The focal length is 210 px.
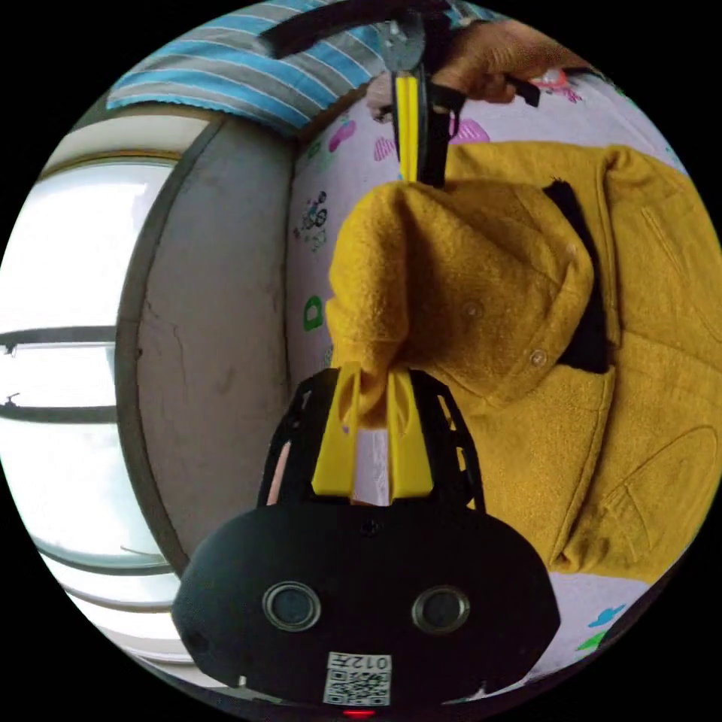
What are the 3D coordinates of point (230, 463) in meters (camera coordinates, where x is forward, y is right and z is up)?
(0.493, -0.374, -0.270)

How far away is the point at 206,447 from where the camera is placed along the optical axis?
1.477 feet

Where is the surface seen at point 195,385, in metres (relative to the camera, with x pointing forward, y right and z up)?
(0.449, -0.435, -0.046)

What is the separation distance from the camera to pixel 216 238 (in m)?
0.48

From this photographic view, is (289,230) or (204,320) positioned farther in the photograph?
(289,230)

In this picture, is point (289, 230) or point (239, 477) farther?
point (289, 230)

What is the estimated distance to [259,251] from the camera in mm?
597

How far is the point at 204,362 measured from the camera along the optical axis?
472 millimetres

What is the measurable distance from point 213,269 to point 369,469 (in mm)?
681

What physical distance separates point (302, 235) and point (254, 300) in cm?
26.2

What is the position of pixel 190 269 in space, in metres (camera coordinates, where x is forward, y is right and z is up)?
(0.434, -0.479, 0.272)

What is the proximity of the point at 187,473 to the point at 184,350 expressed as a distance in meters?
0.32

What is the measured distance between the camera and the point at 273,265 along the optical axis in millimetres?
636

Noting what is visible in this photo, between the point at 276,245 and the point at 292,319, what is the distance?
29.1cm

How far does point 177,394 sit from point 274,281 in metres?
0.46

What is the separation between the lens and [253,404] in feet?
1.86

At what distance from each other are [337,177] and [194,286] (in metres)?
0.52

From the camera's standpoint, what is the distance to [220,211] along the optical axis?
48.1 cm

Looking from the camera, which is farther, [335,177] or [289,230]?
[289,230]

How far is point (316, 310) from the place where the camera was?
0.55 meters

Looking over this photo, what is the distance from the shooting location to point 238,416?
530 millimetres
